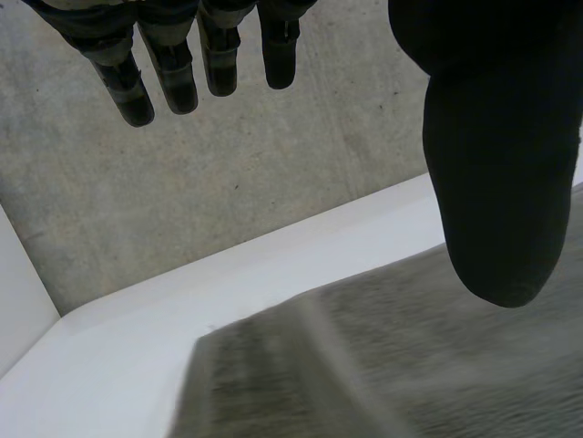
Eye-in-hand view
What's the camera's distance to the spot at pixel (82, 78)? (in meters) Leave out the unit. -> 0.559
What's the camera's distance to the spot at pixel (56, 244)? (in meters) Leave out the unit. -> 0.607
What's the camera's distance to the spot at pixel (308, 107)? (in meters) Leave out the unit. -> 0.679
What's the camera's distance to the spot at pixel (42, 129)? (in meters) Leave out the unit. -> 0.560
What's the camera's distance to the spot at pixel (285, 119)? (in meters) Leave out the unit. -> 0.673
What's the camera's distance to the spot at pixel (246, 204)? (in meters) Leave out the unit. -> 0.688
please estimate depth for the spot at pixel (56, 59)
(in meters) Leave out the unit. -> 0.543
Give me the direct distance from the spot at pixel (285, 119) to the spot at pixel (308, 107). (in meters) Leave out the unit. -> 0.051
